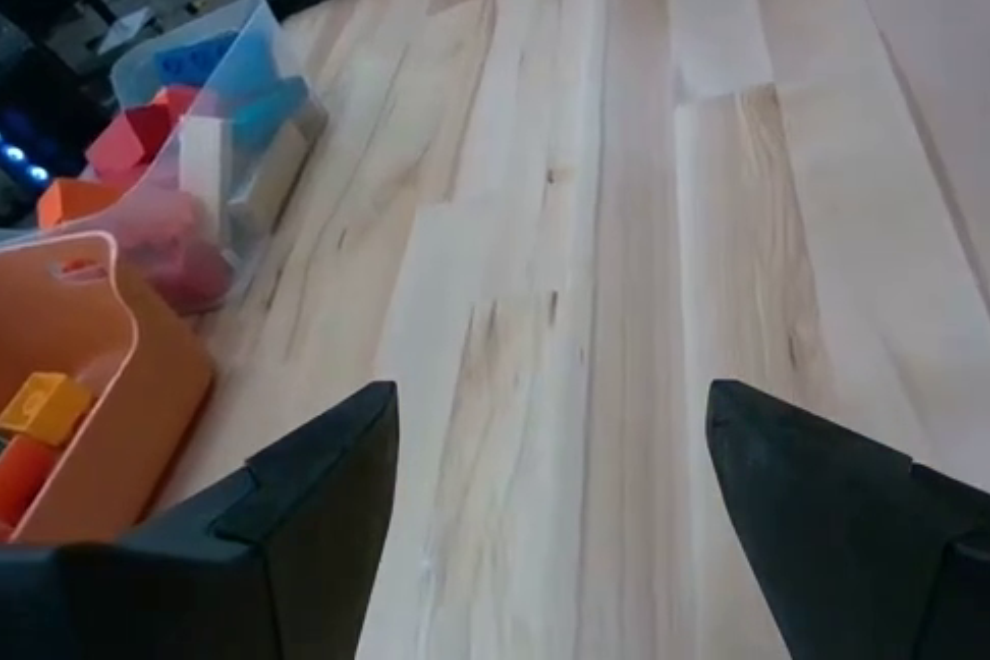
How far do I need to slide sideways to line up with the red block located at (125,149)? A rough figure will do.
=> Around 24 centimeters to the left.
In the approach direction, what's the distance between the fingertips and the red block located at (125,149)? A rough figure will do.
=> 32 centimeters more.
